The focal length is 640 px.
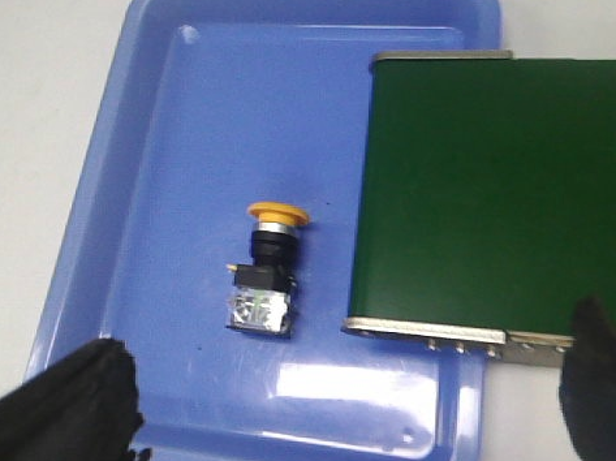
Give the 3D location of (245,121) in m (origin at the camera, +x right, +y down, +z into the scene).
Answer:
(-0.043, -0.075, 0.443)

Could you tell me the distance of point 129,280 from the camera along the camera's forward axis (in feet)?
1.38

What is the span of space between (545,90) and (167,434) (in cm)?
28.4

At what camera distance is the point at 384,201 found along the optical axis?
0.33 m

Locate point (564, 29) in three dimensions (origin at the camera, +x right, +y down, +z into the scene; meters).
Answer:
(0.170, -0.133, 0.415)

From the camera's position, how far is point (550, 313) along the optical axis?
294 millimetres

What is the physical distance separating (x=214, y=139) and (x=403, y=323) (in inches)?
8.12

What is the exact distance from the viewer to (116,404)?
0.10m

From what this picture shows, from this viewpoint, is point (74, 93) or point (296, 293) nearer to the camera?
point (296, 293)

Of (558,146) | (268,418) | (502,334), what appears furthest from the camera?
(268,418)

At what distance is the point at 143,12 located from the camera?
457 mm

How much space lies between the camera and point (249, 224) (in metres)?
0.41

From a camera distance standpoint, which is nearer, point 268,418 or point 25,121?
point 268,418

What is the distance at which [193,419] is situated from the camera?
383mm

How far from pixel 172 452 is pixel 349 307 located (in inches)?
5.00

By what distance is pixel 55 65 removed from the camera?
0.50m

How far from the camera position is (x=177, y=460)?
34.9 cm

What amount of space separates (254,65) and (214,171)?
0.08 metres

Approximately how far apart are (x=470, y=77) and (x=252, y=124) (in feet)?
0.53

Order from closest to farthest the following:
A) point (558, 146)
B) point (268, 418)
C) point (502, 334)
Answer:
point (502, 334), point (558, 146), point (268, 418)

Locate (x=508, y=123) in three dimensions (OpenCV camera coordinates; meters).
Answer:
(0.106, -0.057, 0.332)

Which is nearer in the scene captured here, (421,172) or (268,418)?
(421,172)

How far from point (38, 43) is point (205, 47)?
0.14m
